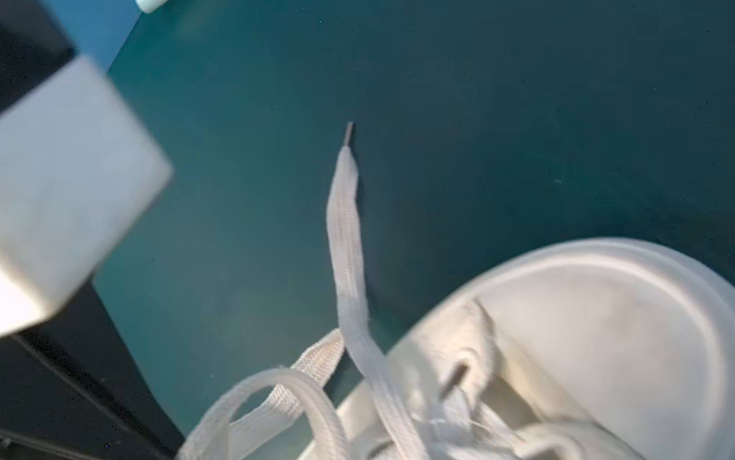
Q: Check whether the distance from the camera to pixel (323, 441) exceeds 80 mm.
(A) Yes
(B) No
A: (A) Yes
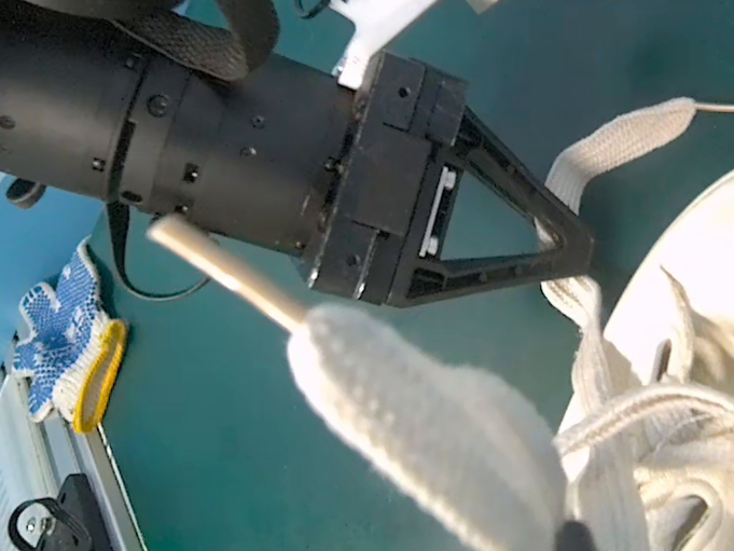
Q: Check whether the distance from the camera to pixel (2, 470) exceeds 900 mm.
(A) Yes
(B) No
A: (B) No
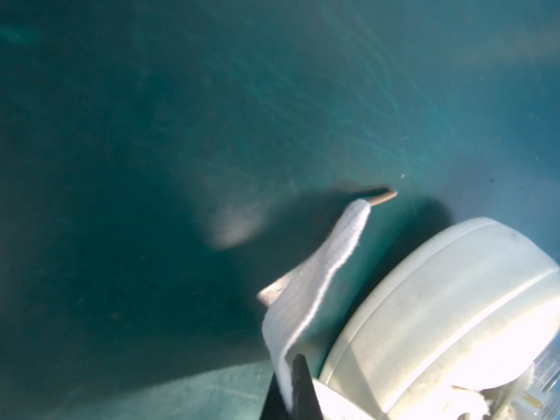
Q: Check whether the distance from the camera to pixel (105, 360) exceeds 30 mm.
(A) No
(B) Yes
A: (B) Yes
